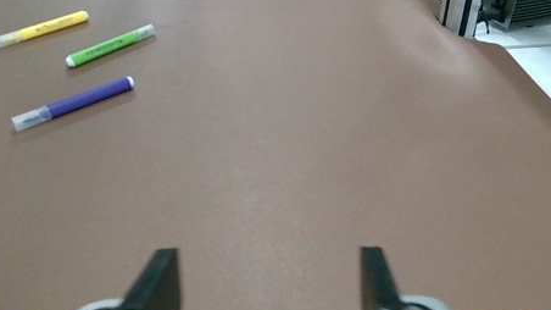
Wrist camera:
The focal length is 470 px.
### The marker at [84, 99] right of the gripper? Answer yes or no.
No

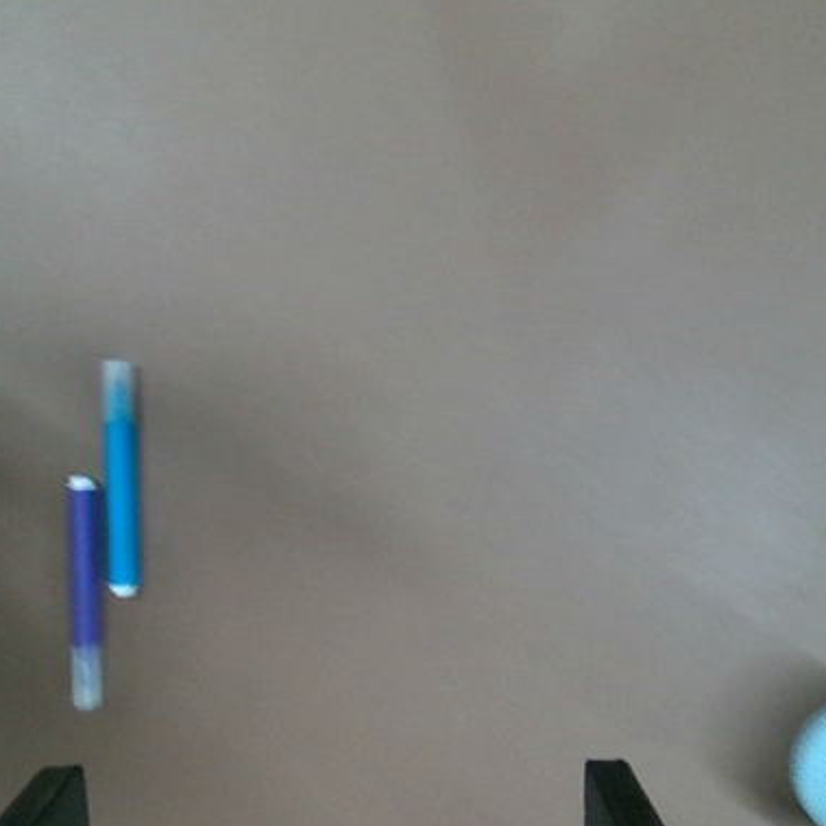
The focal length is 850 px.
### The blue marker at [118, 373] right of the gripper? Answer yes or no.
No

